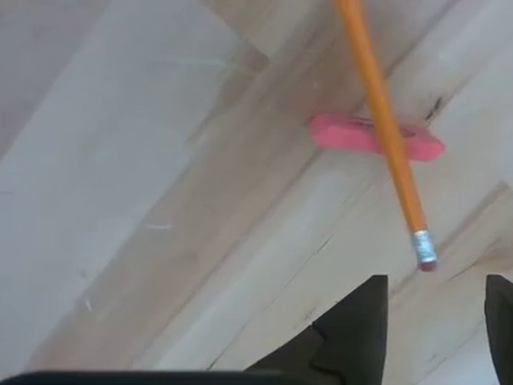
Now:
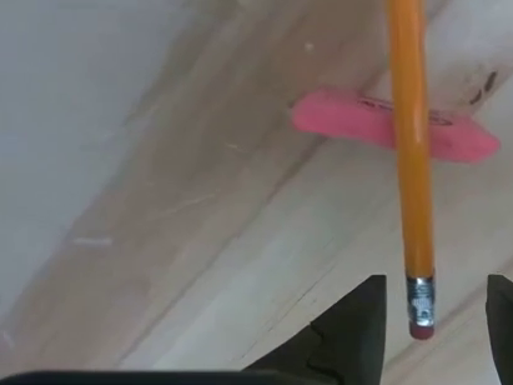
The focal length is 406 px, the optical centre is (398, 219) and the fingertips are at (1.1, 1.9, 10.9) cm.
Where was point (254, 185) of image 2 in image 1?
[276, 179]
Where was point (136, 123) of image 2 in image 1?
[195, 140]
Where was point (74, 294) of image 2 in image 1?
[141, 267]
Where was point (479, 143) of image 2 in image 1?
[433, 147]
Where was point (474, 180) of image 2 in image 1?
[430, 170]
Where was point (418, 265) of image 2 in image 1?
[415, 223]
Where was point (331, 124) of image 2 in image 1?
[338, 140]
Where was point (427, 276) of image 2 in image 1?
[423, 228]
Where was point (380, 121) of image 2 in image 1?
[369, 137]
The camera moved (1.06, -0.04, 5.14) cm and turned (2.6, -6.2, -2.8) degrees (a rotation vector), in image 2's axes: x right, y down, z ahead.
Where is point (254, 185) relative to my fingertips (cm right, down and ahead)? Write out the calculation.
In image 1: (276, 179)
Lens distortion: small
Corrected for the turn = (276, 179) rotated by (-2.6, 6.2, 2.8) degrees = (324, 194)
Disparity in x = 324 - 254 = 70 px
Pixels from centre = 324 - 398 = -74 px
Depth = (focal length · move right - pixels from centre · move ahead) / disparity = (406 · 1.06 - (-74) · 5.14) / 70 = (430.36 - (-380.36)) / 70 = 810.72 / 70 = 11.6 cm
Right of the camera = (x - centre x) · depth / focal length = (254 - 398) · 11.6 / 406 = -4.1 cm
Down from the camera = (y - centre y) · depth / focal length = (185 - 219) · 11.6 / 406 = -1.0 cm
Offset = (right, down, depth) - fingertips = (-4.1, -1.0, 11.6) - (1.1, 1.9, 10.9) = (-5.2, -2.9, 0.7) cm
Between the fingers? no
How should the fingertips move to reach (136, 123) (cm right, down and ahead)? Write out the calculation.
In image 1: (195, 140)
Lens distortion: small
Corrected for the turn = (195, 140) rotated by (-2.6, 6.2, 2.8) degrees = (252, 154)
Disparity in x = 252 - 136 = 116 px
Pixels from centre = 252 - 398 = -146 px
Depth = (focal length · move right - pixels from centre · move ahead) / disparity = (406 · 1.06 - (-146) · 5.14) / 116 = (430.36 - (-750.44)) / 116 = 1180.8 / 116 = 10.2 cm
Right of the camera = (x - centre x) · depth / focal length = (136 - 398) · 10.2 / 406 = -6.6 cm
Down from the camera = (y - centre y) · depth / focal length = (123 - 219) · 10.2 / 406 = -2.4 cm
Offset = (right, down, depth) - fingertips = (-6.6, -2.4, 10.2) - (1.1, 1.9, 10.9) = (-7.7, -4.3, -0.7) cm
Between the fingers? no
